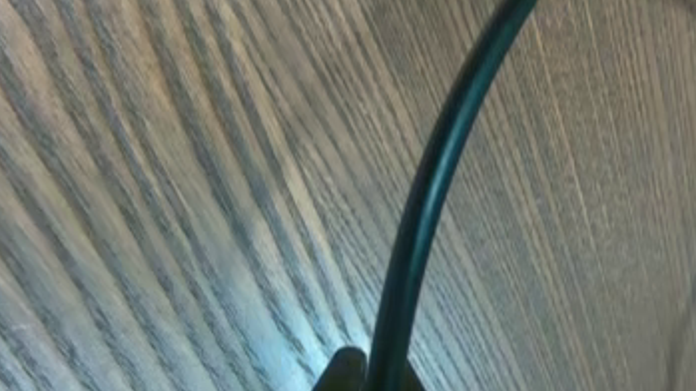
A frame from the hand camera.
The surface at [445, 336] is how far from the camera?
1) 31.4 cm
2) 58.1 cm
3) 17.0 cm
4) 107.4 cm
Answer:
3
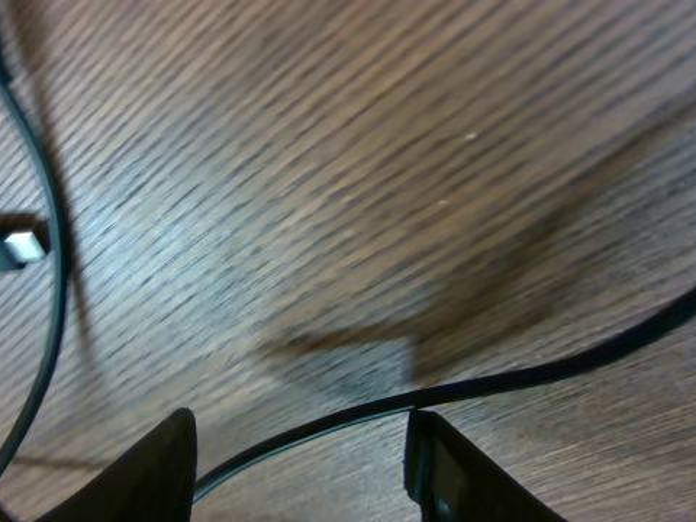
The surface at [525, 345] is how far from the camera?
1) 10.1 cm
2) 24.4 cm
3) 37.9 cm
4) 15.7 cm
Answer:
1
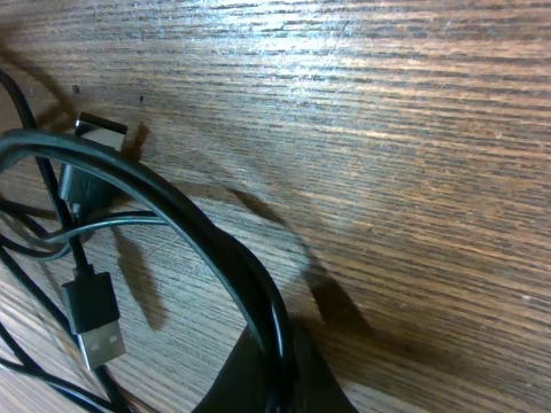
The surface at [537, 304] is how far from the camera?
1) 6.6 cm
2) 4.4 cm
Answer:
1
